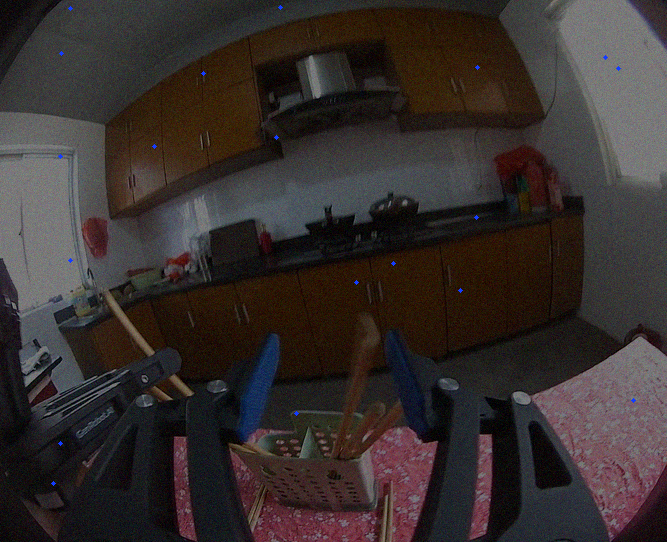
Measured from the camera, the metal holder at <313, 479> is 0.20 m away.
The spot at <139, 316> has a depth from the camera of 1.36 m.
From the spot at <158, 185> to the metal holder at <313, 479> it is 2.01 m.
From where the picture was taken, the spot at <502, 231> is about 1.18 m away.
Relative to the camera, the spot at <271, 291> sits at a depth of 1.37 m.
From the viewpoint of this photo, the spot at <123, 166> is 1.49 m away.
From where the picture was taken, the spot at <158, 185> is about 1.51 m away.
